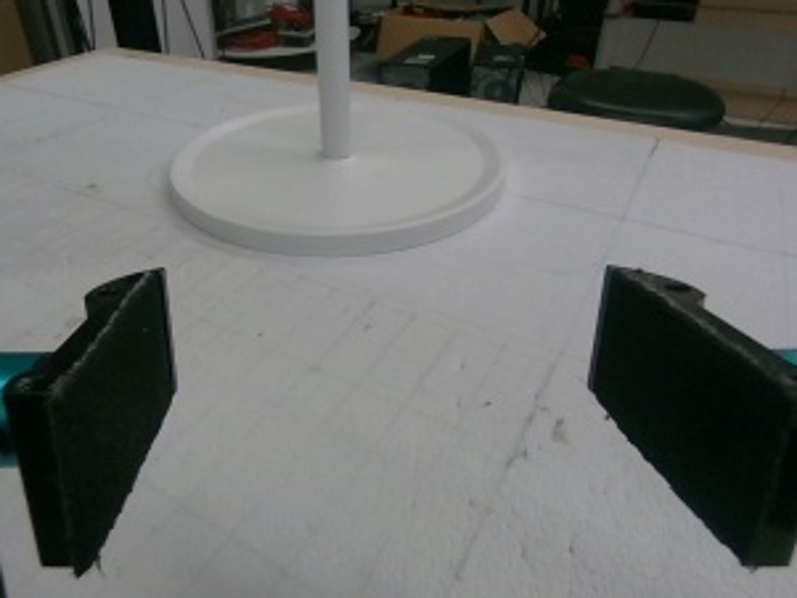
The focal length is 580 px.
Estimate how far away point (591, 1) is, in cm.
257.5
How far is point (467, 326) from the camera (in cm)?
24.0
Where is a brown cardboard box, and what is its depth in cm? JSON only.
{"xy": [507, 27], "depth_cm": 250.4}
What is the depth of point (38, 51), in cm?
200.5
